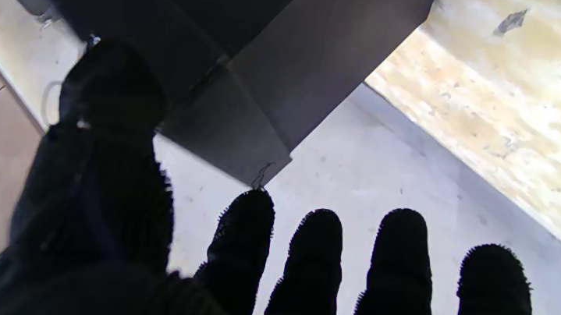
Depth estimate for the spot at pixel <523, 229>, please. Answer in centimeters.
46.5 centimeters.
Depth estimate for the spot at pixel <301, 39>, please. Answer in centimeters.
15.8 centimeters.
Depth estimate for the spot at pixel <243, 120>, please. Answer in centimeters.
16.8 centimeters.
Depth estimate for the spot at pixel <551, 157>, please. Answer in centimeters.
30.6 centimeters.
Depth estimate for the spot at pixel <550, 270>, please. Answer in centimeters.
45.7 centimeters.
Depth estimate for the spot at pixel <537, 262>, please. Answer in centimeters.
45.8 centimeters.
